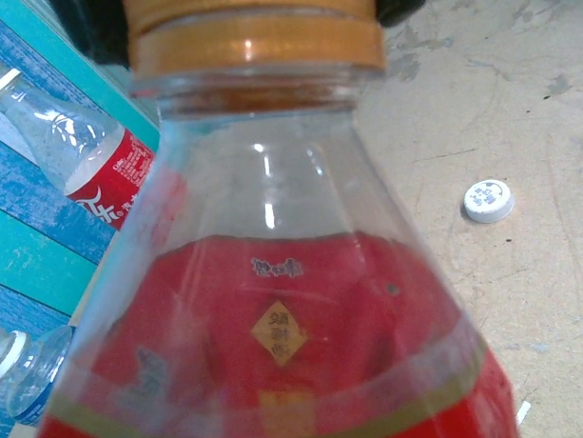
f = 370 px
Pick the farther one: pixel (x=509, y=350) or pixel (x=568, y=15).
pixel (x=568, y=15)
Would you say pixel (x=424, y=89) is behind pixel (x=507, y=95), depth-wise, from the camera's view? True or false?
true
Which is the more distant of pixel (x=574, y=363) and pixel (x=135, y=149)?
pixel (x=135, y=149)
Could you estimate how far pixel (x=390, y=104) is from the camera?
40.7 centimeters
Give an estimate of the distance between pixel (x=509, y=350) and pixel (x=135, y=149).
28.2 centimeters
